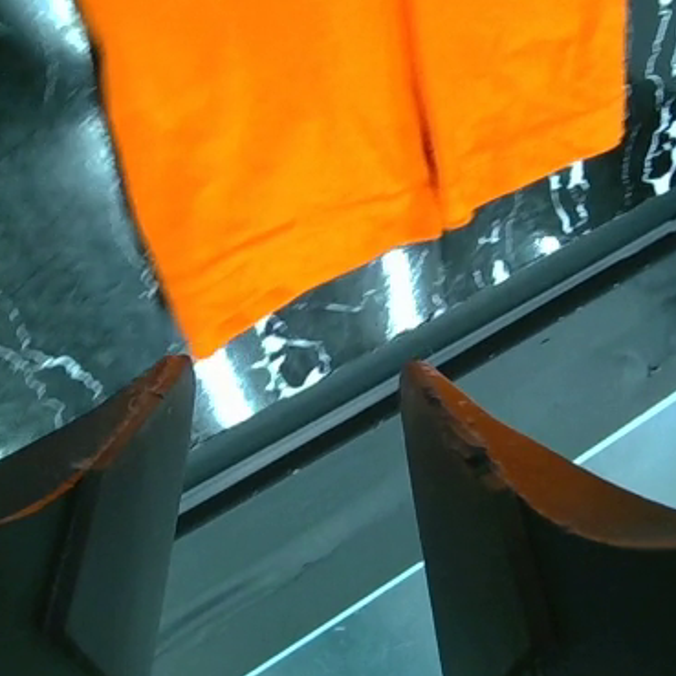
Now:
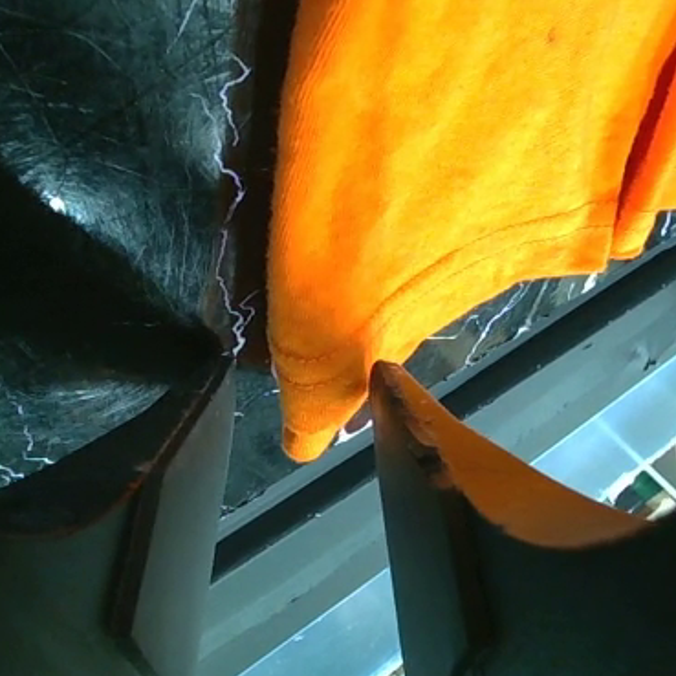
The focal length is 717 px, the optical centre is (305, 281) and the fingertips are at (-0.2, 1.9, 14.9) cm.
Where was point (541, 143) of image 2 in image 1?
[326, 145]
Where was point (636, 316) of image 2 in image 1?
[597, 315]
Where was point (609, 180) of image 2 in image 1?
[416, 171]
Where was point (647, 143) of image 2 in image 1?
[431, 142]
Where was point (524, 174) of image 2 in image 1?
[327, 167]
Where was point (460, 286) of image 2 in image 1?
[314, 250]
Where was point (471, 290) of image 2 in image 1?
[327, 254]
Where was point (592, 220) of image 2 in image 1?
[417, 201]
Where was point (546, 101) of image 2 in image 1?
[311, 116]
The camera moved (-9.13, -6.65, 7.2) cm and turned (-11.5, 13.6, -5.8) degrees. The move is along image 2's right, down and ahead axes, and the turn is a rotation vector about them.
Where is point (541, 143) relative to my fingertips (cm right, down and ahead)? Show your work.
In image 1: (326, 145)
Lens distortion: small
With the camera's turn undone = (326, 145) rotated by (11.5, -13.6, 5.8) degrees = (172, -23)
Parallax in x = 172 - 541 = -369 px
Pixels from centre = 172 - 305 = -133 px
Depth = (focal length * move right - pixels from centre * move ahead) / parallax = (717 * (-9.13) - (-133) * 7.2) / (-369) = (-6546.21 - (-957.6)) / (-369) = -5588.61 / (-369) = 15.1 cm
Right of the camera = (x - centre x) * depth / focal length = (541 - 305) * 15.1 / 717 = 5.0 cm
Down from the camera = (y - centre y) * depth / focal length = (143 - 281) * 15.1 / 717 = -2.9 cm
Offset = (right, down, depth) - fingertips = (5.0, -2.9, 15.1) - (-0.2, 1.9, 14.9) = (5.2, -4.8, 0.2) cm
Between the fingers? no
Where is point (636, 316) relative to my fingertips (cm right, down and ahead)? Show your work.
In image 1: (597, 315)
Lens distortion: small
With the camera's turn undone = (597, 315) rotated by (11.5, -13.6, 5.8) degrees = (417, 192)
Parallax in x = 417 - 636 = -219 px
Pixels from centre = 417 - 305 = 112 px
Depth = (focal length * move right - pixels from centre * move ahead) / parallax = (717 * (-9.13) - 112 * 7.2) / (-219) = (-6546.21 - 806.4) / (-219) = -7352.61 / (-219) = 33.6 cm
Right of the camera ~ 15.7 cm
Down from the camera ~ 1.6 cm
Offset = (right, down, depth) - fingertips = (15.7, 1.6, 33.6) - (-0.2, 1.9, 14.9) = (15.9, -0.3, 18.7) cm
Between the fingers? no
